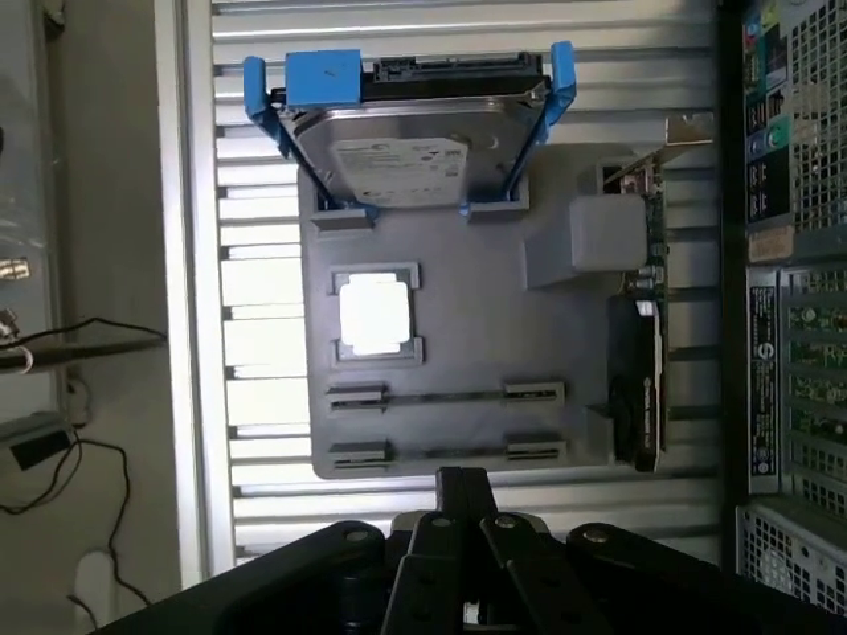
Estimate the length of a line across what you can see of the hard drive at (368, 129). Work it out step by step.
True size ≈ 11.2 cm
Edge pixels: (268, 133), (554, 124)
Apparent size = √((554 − 268)² + (133 − 124)²) = 286 px
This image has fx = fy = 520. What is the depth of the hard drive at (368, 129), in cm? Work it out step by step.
Distance from the camera = focal length × true size / apparent size = 520 × 11.2 / 286 = 20.4 cm
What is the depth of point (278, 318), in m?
0.34
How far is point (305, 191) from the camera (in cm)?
33.7
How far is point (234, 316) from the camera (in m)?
0.35
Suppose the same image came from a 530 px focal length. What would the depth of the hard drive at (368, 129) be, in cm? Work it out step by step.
Distance from the camera = focal length × true size / apparent size = 530 × 11.2 / 286 = 20.8 cm
